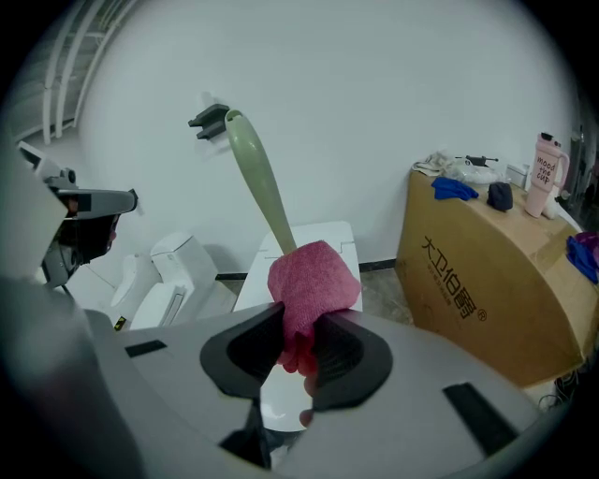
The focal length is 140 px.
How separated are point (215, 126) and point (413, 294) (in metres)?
1.171

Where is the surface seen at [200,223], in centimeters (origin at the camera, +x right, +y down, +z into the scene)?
(-62.5, -8.9, 77.9)

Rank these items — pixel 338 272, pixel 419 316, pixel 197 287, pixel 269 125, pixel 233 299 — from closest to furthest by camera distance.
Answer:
pixel 338 272
pixel 269 125
pixel 419 316
pixel 197 287
pixel 233 299

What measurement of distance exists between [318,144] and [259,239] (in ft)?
1.880

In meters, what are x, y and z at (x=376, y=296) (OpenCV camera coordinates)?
(0.453, 0.350, 0.748)

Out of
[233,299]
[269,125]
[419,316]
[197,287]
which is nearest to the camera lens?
[269,125]

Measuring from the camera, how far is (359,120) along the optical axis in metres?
0.422

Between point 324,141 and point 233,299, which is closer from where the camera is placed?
point 324,141

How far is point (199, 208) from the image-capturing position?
0.715 meters

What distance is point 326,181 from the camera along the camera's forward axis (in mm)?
584

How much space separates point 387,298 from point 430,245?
0.429 m

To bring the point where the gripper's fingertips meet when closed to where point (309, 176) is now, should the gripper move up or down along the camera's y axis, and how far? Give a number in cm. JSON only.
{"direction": "up", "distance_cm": 31.6}

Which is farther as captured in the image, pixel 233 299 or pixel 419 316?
pixel 233 299

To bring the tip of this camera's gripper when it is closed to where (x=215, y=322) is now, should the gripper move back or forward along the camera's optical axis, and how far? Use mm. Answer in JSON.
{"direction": "back", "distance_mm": 42}

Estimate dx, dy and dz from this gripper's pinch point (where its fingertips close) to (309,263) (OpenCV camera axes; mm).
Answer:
(14, -33, 1)

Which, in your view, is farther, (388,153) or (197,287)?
(197,287)

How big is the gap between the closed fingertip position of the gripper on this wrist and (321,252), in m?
0.048

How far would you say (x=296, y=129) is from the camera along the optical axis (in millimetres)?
473

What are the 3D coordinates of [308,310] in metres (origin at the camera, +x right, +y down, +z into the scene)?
(0.005, 0.049, 0.089)

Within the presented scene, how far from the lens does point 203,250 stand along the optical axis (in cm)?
72.6

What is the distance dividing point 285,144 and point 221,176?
343mm

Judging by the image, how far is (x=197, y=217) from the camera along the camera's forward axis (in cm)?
75.5

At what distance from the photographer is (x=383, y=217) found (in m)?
0.651

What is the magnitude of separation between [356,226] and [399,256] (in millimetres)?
350

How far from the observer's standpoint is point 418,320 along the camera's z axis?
527mm

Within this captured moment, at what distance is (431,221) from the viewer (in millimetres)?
412

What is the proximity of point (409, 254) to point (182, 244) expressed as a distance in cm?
116.8
